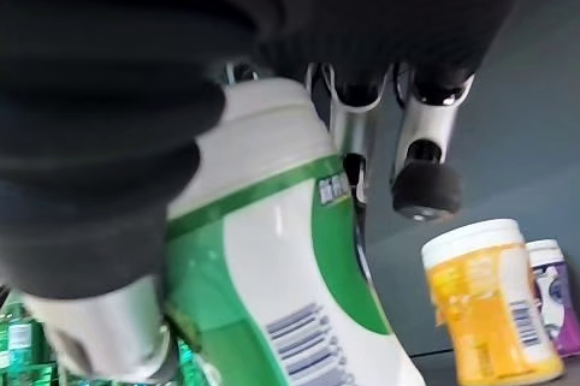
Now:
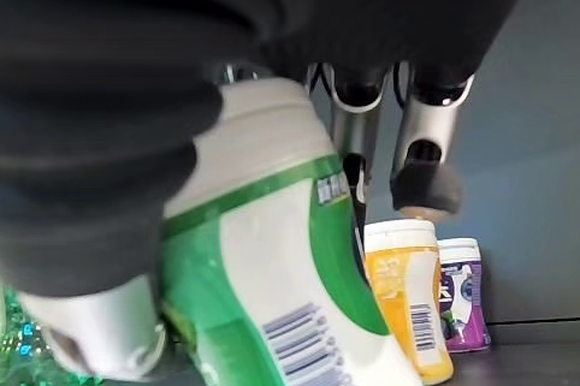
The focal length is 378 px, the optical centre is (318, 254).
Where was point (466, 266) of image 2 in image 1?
[550, 268]
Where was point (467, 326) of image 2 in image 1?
[562, 330]
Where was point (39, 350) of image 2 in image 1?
out of view
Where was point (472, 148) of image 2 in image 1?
[531, 155]
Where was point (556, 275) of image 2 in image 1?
out of view
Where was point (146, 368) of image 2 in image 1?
on the gripper
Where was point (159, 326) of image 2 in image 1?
on the gripper
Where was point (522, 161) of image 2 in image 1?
out of view
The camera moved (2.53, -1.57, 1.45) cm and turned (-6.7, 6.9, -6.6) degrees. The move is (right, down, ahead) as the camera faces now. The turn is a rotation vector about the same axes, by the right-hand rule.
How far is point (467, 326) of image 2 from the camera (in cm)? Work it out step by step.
In image 1: (562, 330)
Lens distortion: small
Without the rotation = (562, 330) rotated by (6.7, -6.9, 6.6) degrees = (491, 304)
Shift in x = 491 - 467 = 24 px
Pixels from centre = 491 - 318 = 173 px
Depth = (focal length * move right - pixels from centre * move ahead) / shift = (378 * 2.53 - 173 * 1.45) / 24 = (956.34 - 250.85) / 24 = 705.49 / 24 = 29.4 cm
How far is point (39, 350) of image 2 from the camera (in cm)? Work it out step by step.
In image 1: out of view, so can't triangulate
Estimated depth ~ 26.9 cm
